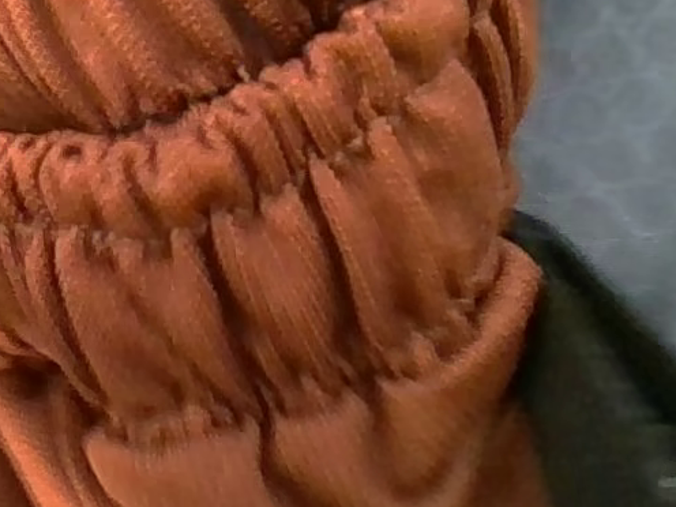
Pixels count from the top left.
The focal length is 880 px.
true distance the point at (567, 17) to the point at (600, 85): 0.4 inches
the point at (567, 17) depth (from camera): 5.2 inches
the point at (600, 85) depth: 5.2 inches
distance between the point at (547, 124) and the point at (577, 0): 0.7 inches
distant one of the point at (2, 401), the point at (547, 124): the point at (547, 124)
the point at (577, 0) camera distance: 5.2 inches
